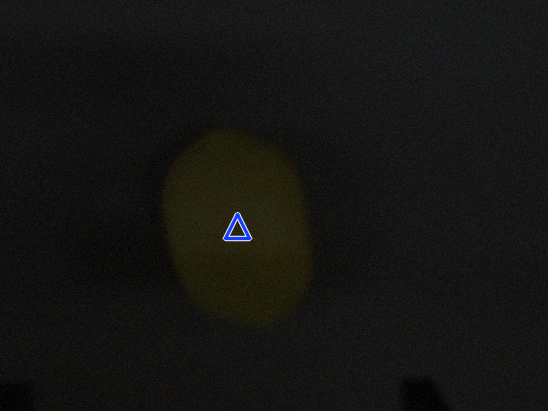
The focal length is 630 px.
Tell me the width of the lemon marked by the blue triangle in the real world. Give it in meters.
~0.060 m
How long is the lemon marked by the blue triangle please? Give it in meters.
~0.084 m
